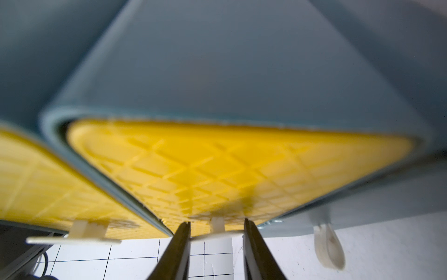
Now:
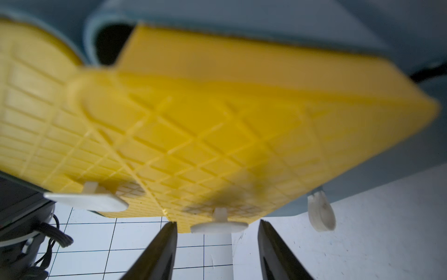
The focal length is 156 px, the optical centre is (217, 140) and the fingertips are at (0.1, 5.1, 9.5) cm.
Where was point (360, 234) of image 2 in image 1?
[371, 267]
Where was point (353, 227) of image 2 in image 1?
[362, 257]
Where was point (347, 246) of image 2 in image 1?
[355, 277]
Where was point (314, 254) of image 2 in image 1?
[320, 279]
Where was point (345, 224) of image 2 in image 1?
[353, 252]
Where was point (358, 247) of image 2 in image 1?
out of view
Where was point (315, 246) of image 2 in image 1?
[321, 272]
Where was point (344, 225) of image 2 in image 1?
[353, 254]
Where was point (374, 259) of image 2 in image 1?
out of view
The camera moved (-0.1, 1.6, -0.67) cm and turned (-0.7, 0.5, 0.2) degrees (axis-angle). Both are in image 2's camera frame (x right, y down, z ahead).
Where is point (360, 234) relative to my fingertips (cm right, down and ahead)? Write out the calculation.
In image 1: (371, 267)
Lens distortion: small
Without the rotation = (371, 267) rotated by (0.7, -0.5, -0.2) degrees = (367, 262)
Disparity in y = 262 − 234 = 28 px
Pixels from centre = 262 − 140 = 122 px
Depth = (focal length × move down − pixels from centre × move ahead) / disparity = (156 × 1.6 − 122 × (-0.67)) / 28 = (249.6 − (-81.74)) / 28 = 331.34 / 28 = 11.8 cm
Right of the camera ≈ 10.8 cm
Down from the camera ≈ 6.6 cm
Offset = (right, down, depth) − fingertips = (10.8, 6.6, 11.8) − (0.1, 5.1, 9.5) = (10.7, 1.5, 2.3) cm
Is that point where the fingertips would close? no
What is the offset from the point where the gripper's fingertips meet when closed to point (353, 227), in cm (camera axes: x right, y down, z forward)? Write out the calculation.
In image 1: (362, 257)
Lens distortion: small
Without the rotation = (362, 257) rotated by (0.7, -0.5, -0.2) degrees = (359, 253)
Disparity in y = 253 − 227 = 26 px
Pixels from centre = 253 − 140 = 113 px
Depth = (focal length × move down − pixels from centre × move ahead) / disparity = (156 × 1.6 − 113 × (-0.67)) / 26 = (249.6 − (-75.71)) / 26 = 325.31 / 26 = 12.5 cm
Right of the camera ≈ 10.9 cm
Down from the camera ≈ 6.5 cm
Offset = (right, down, depth) − fingertips = (10.9, 6.5, 12.5) − (0.1, 5.1, 9.5) = (10.8, 1.4, 3.0) cm
Is that point where the fingertips would close? no
